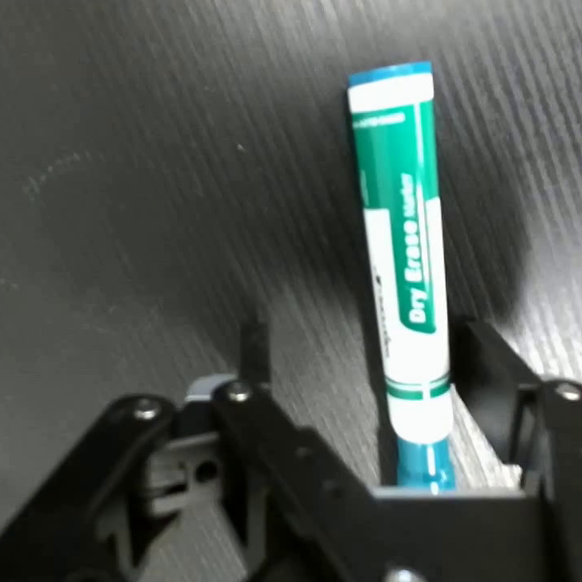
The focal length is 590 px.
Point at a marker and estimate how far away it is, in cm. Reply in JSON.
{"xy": [406, 267], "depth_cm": 15.1}
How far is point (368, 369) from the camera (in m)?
0.17
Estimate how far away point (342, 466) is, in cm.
9.4
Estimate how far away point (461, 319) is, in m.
0.16
